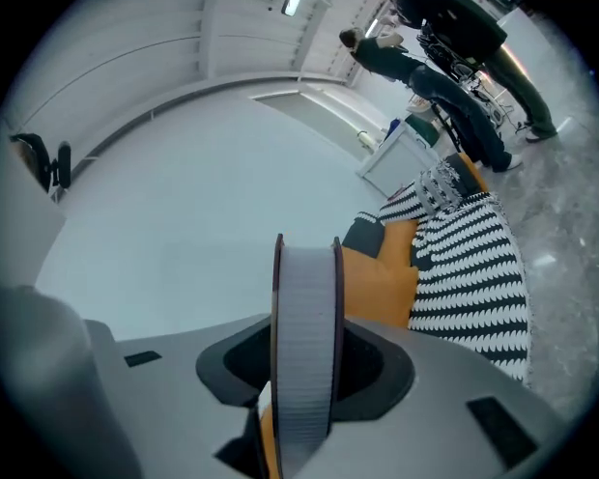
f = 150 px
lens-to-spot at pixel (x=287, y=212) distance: 796 mm.
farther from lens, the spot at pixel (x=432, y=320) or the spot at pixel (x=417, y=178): The spot at pixel (x=417, y=178).
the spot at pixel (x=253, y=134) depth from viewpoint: 997 mm.
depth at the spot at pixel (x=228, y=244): 647 mm.
